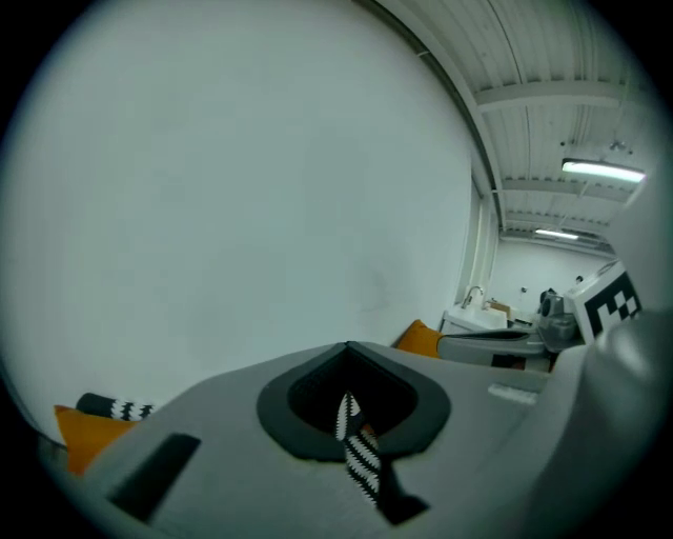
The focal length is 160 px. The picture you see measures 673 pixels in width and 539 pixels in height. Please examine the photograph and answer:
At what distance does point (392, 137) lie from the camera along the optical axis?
1.589 feet

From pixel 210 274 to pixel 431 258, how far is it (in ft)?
3.045

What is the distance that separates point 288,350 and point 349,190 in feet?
1.602

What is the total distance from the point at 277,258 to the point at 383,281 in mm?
395

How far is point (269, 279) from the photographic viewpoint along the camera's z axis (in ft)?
1.155

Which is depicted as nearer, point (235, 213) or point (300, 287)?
point (235, 213)

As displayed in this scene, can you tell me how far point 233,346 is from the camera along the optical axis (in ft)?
1.056

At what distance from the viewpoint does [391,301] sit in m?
0.645

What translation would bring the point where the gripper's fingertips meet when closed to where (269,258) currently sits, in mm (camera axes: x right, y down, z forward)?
(-167, -73, 234)

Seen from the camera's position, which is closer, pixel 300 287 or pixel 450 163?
pixel 300 287

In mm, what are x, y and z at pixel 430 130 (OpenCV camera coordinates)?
(489, -737, 625)

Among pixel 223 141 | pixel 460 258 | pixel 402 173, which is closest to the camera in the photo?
pixel 223 141

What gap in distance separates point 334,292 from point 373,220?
0.858 ft

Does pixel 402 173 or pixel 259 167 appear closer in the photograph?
pixel 259 167

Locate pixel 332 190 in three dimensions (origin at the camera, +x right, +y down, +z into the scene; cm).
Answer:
(-1.8, -20.6, 39.9)

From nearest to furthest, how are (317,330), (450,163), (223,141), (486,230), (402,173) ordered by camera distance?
(223,141), (317,330), (402,173), (450,163), (486,230)

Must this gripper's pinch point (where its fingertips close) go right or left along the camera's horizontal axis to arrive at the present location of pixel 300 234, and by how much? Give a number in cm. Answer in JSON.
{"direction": "left", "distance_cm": 10.3}

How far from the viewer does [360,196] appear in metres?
0.453

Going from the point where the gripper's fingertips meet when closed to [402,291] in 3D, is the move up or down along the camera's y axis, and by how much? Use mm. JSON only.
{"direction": "down", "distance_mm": 54}

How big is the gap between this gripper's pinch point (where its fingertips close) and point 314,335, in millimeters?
383

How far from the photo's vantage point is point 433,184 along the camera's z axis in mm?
694

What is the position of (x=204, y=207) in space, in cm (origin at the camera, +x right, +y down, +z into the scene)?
(-26.7, -11.7, 24.8)

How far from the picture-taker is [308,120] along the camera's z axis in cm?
31.9

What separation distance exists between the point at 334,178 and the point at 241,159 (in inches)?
9.21

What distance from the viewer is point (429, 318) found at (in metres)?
0.945

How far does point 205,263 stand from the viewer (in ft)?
0.879

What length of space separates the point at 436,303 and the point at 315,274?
0.939 meters
